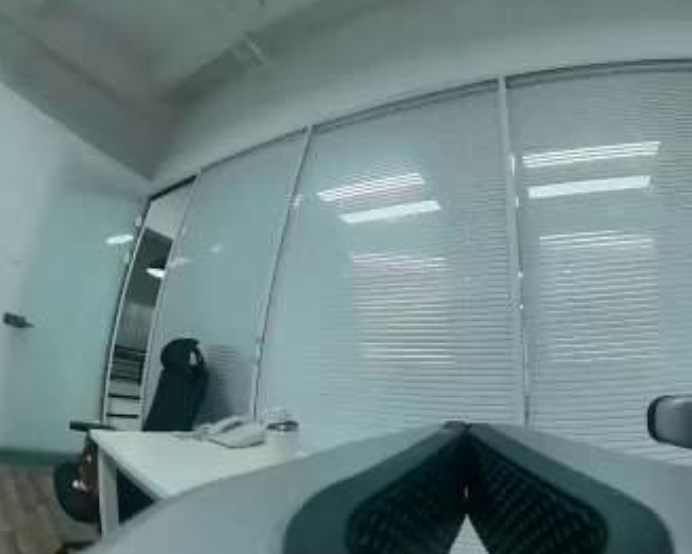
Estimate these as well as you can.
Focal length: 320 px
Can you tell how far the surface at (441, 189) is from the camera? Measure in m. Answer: 1.17 meters
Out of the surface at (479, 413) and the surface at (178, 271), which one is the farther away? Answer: the surface at (178, 271)
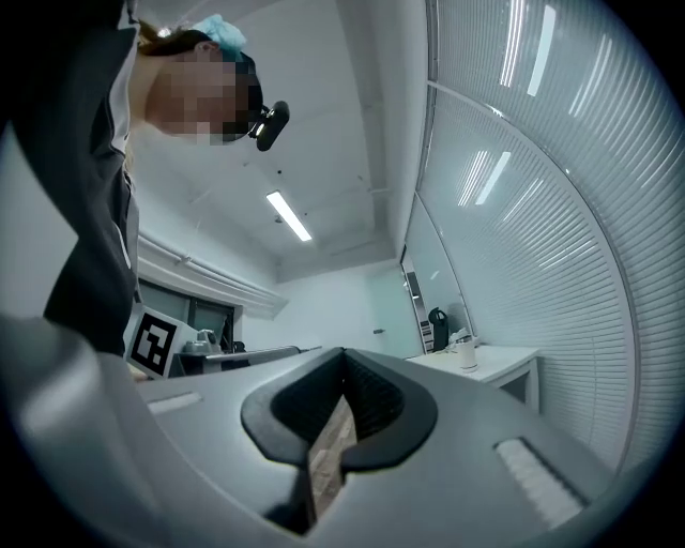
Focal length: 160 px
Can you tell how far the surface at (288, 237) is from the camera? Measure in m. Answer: 3.58 meters
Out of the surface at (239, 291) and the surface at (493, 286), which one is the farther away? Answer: the surface at (239, 291)
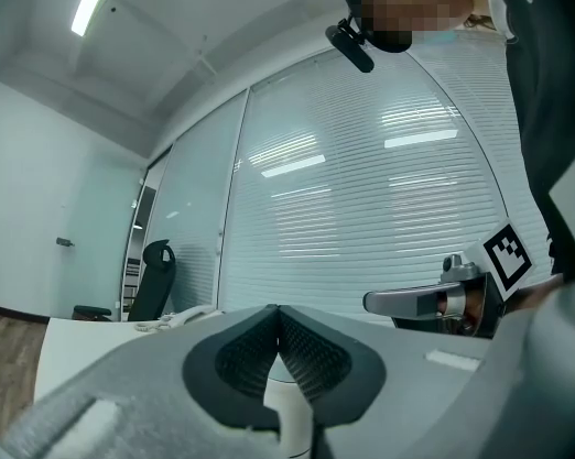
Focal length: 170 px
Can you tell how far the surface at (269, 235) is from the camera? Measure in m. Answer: 0.66 meters
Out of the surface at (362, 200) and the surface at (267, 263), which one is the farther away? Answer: the surface at (267, 263)
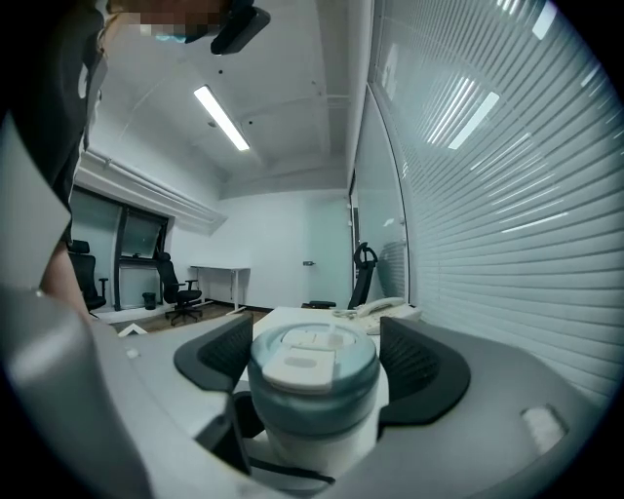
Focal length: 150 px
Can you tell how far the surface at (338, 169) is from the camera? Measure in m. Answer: 2.83 meters
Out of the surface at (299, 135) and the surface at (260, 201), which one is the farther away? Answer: the surface at (260, 201)
